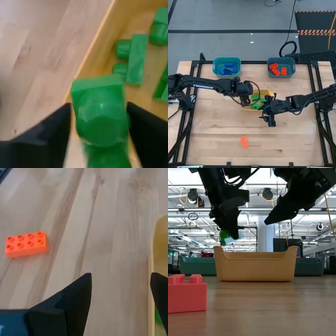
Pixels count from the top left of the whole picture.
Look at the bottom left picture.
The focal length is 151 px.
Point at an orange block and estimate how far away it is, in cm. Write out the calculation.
Position in the image: (26, 244)
Endpoints: (5, 248), (47, 241)
Span in the image = sqrt((47 - 5)^2 + (248 - 241)^2) = 43 px
Physical span: about 6.3 cm
Distance = focal length * physical span / span in the image = 151 * 6.3 / 43 = 22.1 cm
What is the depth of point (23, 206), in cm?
30.7
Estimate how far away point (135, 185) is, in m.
0.350
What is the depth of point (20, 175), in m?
0.362
